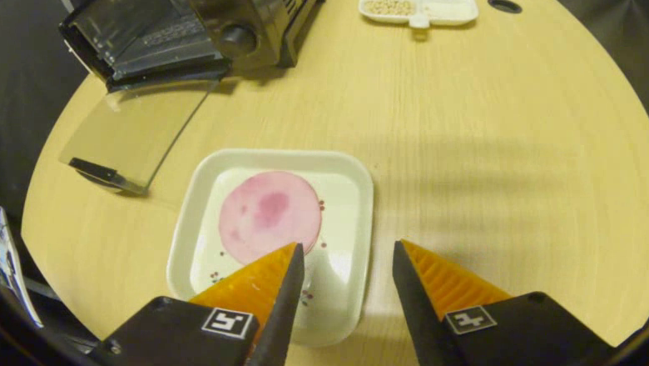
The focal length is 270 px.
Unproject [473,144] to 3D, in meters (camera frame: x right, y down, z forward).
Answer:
(0.111, -0.029, 0.175)

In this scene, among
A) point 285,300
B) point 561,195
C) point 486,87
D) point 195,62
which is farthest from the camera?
point 195,62

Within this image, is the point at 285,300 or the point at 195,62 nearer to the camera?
the point at 285,300

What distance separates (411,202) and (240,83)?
23.4 cm

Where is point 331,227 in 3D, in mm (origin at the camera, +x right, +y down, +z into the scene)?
(5, 35, 180)

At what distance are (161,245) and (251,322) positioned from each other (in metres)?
0.187

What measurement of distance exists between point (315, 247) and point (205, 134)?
17.3 cm

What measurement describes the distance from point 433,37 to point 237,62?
21.9 centimetres

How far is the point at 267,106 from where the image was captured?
24.5 centimetres

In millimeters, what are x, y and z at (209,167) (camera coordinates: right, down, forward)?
(-101, -12, 217)

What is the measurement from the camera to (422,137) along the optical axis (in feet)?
0.620

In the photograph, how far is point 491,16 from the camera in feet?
0.741

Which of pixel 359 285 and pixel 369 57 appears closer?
pixel 359 285

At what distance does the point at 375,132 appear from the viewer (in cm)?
20.1

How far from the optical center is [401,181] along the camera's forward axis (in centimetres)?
18.0

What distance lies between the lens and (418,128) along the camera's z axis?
7.59 inches

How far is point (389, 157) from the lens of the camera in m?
0.190

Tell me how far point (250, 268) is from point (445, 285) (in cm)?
9.0

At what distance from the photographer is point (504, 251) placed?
0.139 m

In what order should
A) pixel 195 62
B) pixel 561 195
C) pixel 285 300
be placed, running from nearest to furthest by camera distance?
pixel 285 300 < pixel 561 195 < pixel 195 62

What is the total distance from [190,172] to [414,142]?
8.09 inches

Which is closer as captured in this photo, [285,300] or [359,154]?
[285,300]

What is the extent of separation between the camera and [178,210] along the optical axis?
0.220m
